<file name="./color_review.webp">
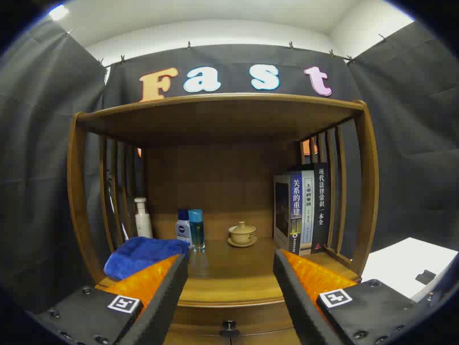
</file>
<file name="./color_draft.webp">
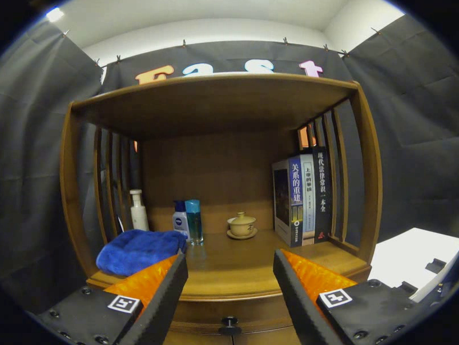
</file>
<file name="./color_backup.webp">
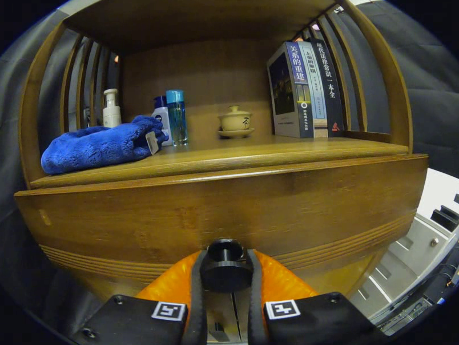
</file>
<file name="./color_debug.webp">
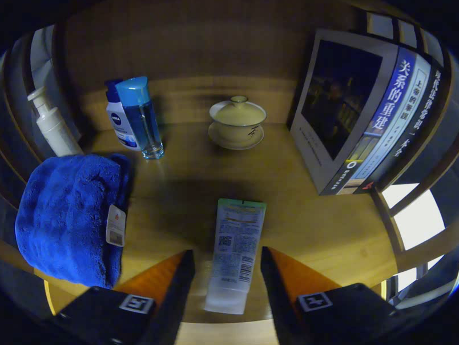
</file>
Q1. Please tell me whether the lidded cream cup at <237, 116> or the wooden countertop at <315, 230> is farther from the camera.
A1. lidded cream cup

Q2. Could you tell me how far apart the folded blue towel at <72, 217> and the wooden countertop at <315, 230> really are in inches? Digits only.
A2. 11.2

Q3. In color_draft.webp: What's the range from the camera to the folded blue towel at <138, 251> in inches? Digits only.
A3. 12.6

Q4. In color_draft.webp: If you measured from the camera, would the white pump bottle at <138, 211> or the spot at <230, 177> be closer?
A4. white pump bottle at <138, 211>

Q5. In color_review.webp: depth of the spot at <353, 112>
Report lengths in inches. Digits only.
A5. 11.6

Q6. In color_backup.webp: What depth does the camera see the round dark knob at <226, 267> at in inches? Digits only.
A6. 4.2

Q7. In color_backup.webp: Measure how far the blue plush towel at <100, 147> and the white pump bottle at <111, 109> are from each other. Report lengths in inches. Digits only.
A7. 10.2

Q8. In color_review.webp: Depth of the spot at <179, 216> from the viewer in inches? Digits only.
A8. 21.5

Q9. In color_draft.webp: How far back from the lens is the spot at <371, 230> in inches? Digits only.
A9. 10.0

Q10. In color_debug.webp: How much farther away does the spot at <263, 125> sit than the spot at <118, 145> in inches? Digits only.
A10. 2.1

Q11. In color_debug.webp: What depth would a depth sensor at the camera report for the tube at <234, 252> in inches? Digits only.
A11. 7.1

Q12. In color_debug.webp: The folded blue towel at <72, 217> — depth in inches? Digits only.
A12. 5.5

